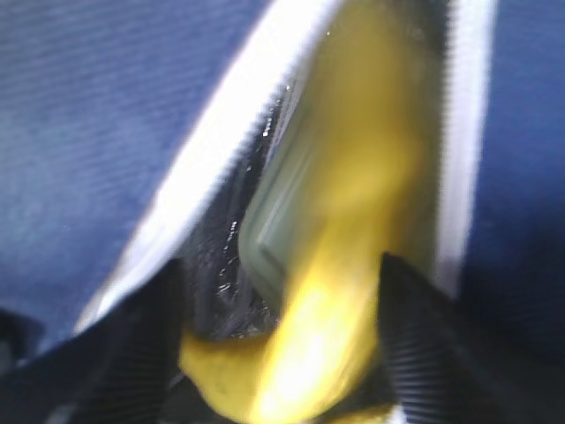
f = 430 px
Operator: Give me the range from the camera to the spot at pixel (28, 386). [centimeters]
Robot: 6.5 centimeters, roughly.
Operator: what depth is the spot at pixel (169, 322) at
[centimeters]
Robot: 10.4 centimeters or so.
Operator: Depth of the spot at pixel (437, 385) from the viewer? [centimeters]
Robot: Depth: 8.2 centimeters.
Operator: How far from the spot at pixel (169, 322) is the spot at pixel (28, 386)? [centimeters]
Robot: Somewhere around 4.1 centimeters.
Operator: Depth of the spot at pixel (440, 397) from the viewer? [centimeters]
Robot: About 8.0 centimeters.
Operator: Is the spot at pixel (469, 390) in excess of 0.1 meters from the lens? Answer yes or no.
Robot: no
